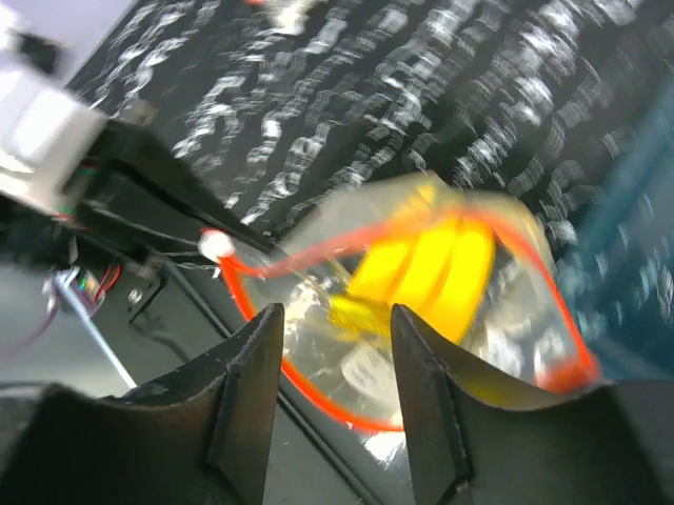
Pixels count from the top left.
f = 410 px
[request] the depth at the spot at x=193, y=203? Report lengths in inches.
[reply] 9.5 in
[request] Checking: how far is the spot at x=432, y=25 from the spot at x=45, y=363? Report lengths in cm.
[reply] 63.7 cm
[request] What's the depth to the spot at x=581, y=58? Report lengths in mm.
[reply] 413 mm
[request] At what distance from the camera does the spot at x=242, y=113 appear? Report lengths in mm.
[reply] 511 mm
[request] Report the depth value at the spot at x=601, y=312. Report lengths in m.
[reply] 0.374 m
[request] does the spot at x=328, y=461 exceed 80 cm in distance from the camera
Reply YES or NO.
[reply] NO
